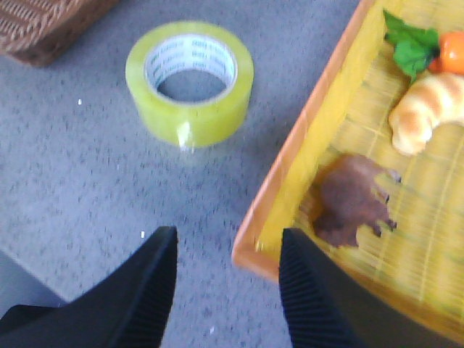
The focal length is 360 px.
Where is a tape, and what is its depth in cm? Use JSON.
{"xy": [175, 47], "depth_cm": 34.1}
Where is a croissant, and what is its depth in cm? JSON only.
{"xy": [432, 103], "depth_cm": 31.5}
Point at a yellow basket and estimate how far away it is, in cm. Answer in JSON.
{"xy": [411, 267], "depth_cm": 28.1}
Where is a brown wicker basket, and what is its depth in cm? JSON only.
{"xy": [38, 28], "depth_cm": 30.1}
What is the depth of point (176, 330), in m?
0.267
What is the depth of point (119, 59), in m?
0.368
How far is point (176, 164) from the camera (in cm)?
32.3
